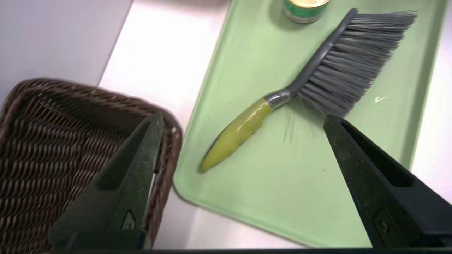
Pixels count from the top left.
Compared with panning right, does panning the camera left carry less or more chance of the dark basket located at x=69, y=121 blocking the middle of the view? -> More
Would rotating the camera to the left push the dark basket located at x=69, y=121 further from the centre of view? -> No
